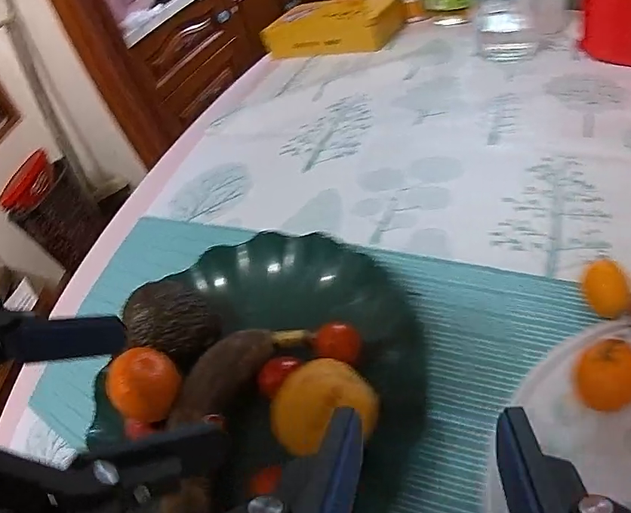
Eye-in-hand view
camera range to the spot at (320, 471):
9.1 cm
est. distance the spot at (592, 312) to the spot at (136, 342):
28.9 cm
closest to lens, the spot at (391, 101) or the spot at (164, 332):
the spot at (164, 332)
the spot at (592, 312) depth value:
24.2 cm
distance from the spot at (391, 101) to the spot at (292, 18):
27.7 cm
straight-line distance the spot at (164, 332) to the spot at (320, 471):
21.5 cm
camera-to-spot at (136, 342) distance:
28.3 cm
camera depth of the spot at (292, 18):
62.2 cm
